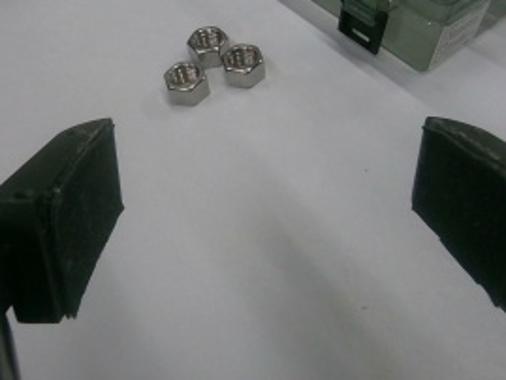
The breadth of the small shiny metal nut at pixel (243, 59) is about 0.020 m.
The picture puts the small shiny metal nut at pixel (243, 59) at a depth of 0.220 m.
